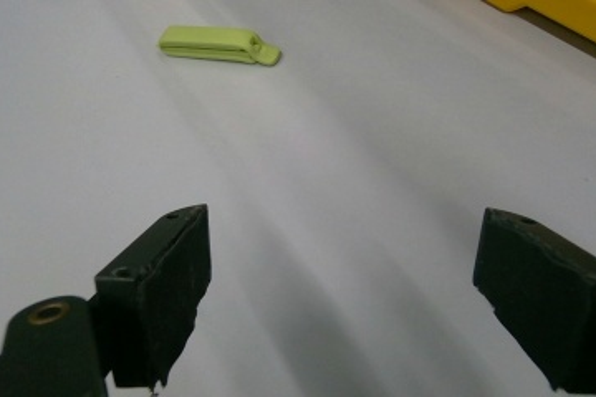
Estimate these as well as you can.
Prompt: Determine the physical width of the lime-green clip at 234,45.
Response: 1.5 centimeters

Prompt: How long is the lime-green clip at 234,45 at its longest point?
Response: 6.3 centimeters

Prompt: Compute the depth of the lime-green clip at 234,45 in camera coordinates.
Response: 18.2 centimeters

